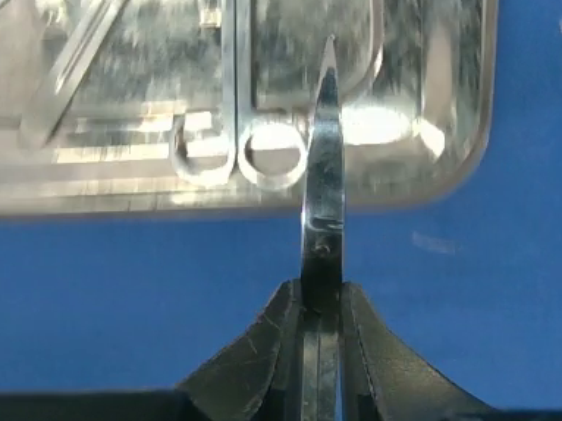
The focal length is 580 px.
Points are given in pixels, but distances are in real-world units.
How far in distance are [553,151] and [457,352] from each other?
0.09m

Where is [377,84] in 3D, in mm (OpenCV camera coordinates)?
(34, -44, 202)

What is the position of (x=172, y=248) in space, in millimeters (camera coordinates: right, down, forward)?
(-44, 16, 241)

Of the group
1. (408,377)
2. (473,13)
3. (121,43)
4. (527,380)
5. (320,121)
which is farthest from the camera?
(527,380)

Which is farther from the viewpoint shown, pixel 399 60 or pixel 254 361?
pixel 399 60

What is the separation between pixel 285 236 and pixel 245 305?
0.123ft

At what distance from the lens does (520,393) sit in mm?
246

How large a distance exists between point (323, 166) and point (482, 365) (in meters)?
0.15

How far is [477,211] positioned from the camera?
0.710ft

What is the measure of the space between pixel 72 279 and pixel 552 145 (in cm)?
20.2

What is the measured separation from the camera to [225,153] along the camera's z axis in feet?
0.72

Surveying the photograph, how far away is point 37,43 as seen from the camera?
0.21m

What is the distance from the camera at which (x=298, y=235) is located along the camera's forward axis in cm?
23.1

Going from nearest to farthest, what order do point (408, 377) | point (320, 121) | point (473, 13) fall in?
point (408, 377) → point (320, 121) → point (473, 13)

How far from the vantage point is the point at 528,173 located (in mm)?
208

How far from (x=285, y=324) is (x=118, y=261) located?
0.15m

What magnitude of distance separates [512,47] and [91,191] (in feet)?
0.55

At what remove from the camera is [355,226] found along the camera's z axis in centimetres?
22.5

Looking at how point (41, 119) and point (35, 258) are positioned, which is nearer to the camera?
point (41, 119)

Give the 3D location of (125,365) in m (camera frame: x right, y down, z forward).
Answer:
(-0.072, 0.072, 0.271)

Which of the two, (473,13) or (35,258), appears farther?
(35,258)

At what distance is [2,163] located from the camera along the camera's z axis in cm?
23.7

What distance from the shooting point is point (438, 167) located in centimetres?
21.0
